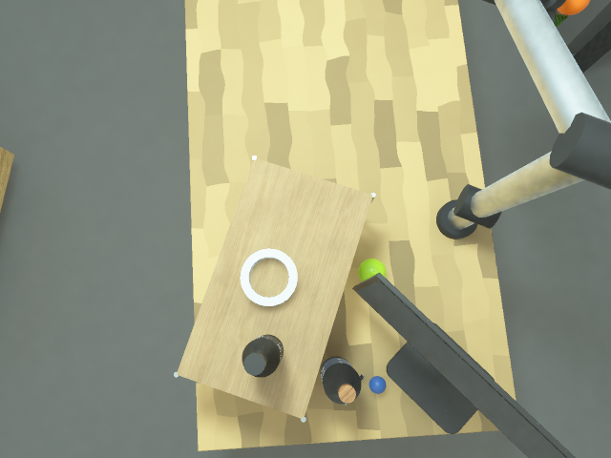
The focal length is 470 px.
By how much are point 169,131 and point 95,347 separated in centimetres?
89.7

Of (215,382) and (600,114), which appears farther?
(215,382)

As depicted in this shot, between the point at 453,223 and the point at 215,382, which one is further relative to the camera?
the point at 453,223

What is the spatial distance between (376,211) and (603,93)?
4.522 feet

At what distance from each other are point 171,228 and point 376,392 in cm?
109.4

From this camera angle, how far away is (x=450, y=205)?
1153 mm

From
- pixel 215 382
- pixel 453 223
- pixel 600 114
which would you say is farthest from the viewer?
pixel 453 223

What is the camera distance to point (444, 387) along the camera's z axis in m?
1.101

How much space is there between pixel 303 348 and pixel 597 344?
1416mm

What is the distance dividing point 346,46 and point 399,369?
0.851 m

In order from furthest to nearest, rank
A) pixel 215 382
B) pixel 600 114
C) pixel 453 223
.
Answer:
pixel 453 223 → pixel 215 382 → pixel 600 114

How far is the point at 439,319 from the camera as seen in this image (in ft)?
3.737

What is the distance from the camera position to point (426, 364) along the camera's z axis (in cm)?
111.0

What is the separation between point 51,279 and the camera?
5.904 feet

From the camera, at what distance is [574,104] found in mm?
601

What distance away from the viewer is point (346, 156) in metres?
1.212

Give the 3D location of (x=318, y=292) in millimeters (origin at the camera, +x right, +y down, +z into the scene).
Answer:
(24, 121, 893)

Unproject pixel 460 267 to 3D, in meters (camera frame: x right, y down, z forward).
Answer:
(0.383, 0.095, 1.161)

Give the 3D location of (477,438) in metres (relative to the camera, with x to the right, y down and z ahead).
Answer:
(0.622, 0.757, 1.698)

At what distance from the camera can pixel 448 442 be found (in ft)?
5.564

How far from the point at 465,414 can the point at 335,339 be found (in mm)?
343

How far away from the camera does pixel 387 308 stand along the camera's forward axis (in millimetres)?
870
